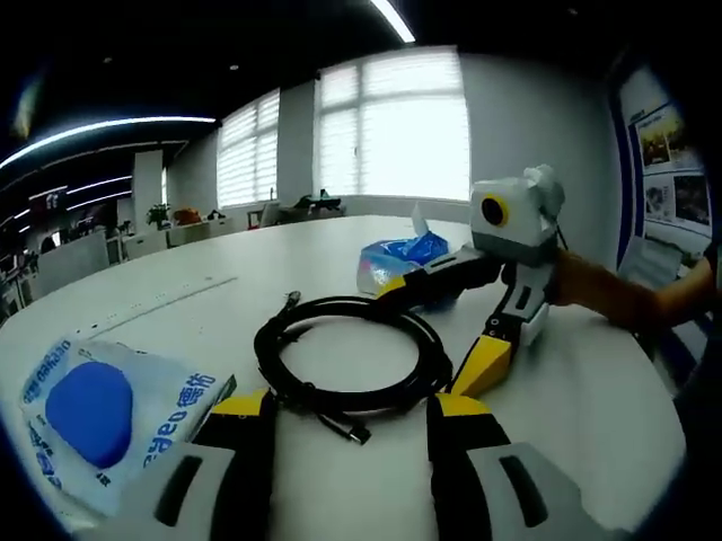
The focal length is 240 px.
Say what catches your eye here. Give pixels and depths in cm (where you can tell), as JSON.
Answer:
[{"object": "blue tissue pack", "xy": [395, 262], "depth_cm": 26.4}, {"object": "black coiled cable", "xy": [350, 355]}, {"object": "white table", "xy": [575, 417]}]

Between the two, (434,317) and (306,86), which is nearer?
(434,317)

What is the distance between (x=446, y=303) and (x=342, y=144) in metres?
2.77

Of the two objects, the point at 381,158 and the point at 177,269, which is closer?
the point at 177,269

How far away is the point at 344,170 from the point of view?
254.2 centimetres

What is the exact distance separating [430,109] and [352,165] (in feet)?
3.56

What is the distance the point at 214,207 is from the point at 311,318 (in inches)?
189.83

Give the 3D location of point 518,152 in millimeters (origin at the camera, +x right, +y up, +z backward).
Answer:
(1442, 1185, -1537)

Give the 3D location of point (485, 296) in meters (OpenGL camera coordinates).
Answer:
(0.165, -0.016, -0.276)

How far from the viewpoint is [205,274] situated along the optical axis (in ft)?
1.19

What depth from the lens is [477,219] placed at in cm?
18.9

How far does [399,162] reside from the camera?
86.23 inches

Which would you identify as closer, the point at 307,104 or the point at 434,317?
the point at 434,317

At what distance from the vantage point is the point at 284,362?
16.3 cm

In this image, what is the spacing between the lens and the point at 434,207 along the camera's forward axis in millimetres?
2112

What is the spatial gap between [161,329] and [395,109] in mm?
2711

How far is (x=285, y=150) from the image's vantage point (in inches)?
111.22

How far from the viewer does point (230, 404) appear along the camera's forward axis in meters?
0.09
